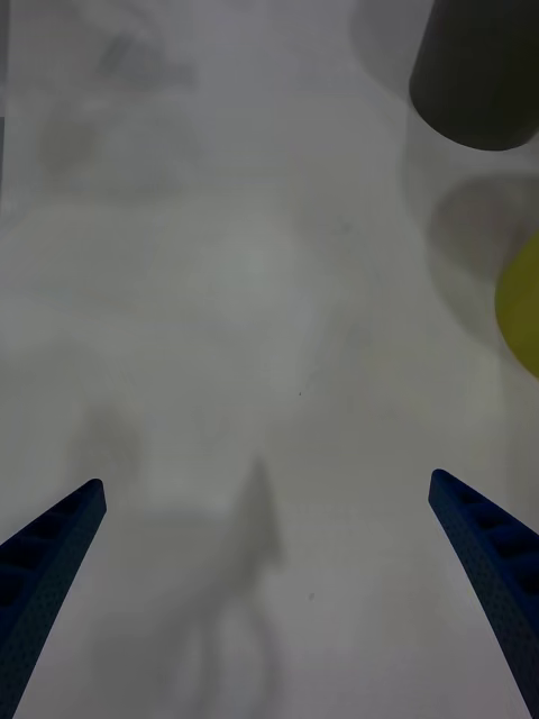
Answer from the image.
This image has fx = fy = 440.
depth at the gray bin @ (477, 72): 40.4 centimetres
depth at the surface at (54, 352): 33.9 centimetres
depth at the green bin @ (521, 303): 36.1 centimetres
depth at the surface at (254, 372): 35.1 centimetres
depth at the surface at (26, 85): 43.5 centimetres
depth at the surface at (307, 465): 32.9 centimetres
